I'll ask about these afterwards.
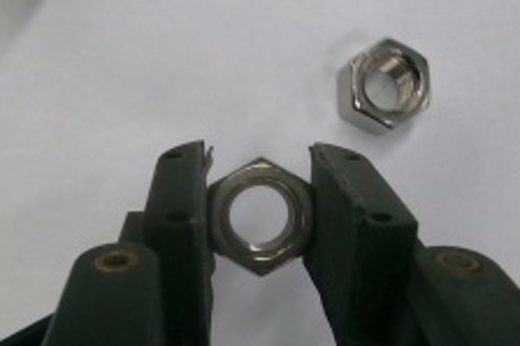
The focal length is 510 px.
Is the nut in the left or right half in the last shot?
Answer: right
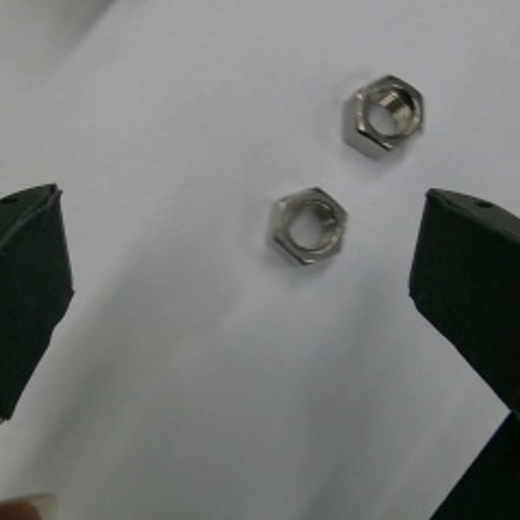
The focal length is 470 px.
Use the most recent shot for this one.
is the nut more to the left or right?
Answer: right
